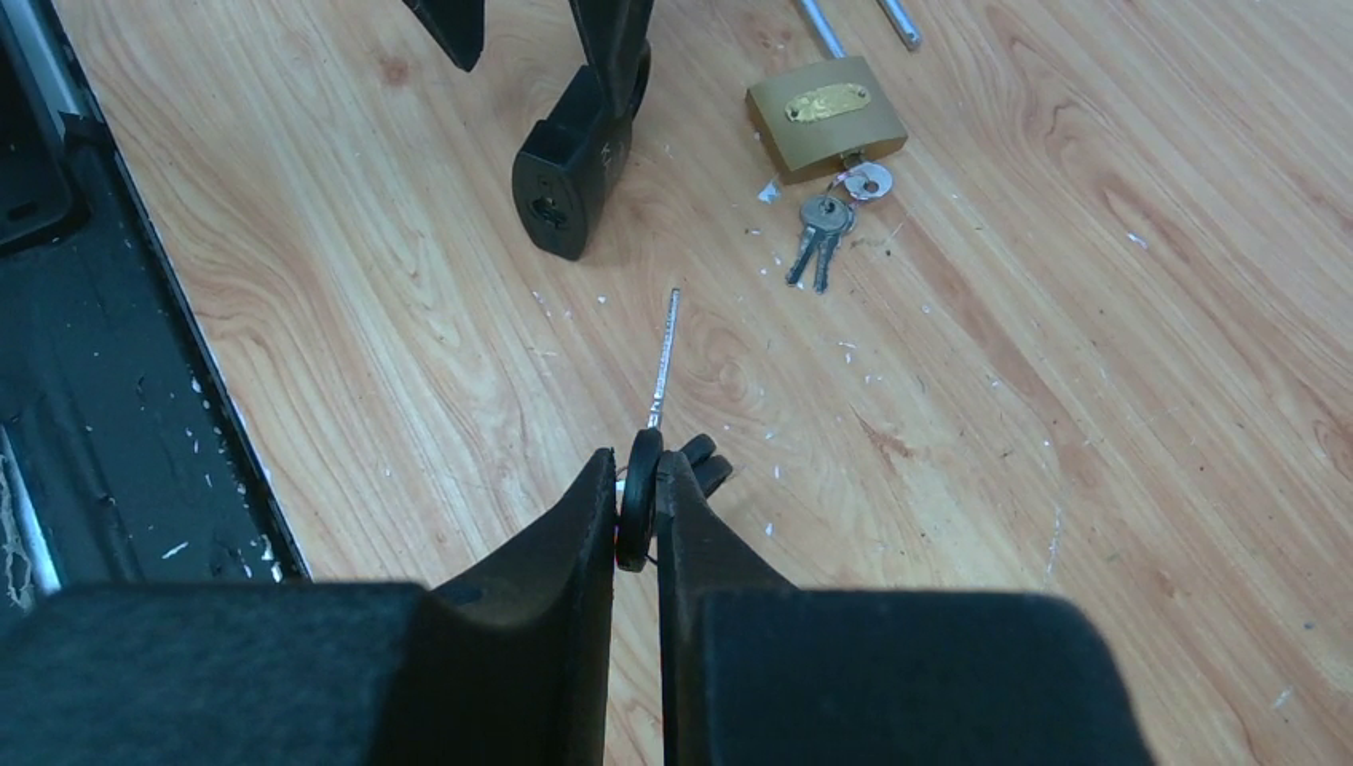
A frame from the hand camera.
**How is the key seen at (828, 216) positioned relative to the camera? Give its x, y, z in mm, where the axes are x right, y up, z backward.**
(66, 67, -284)

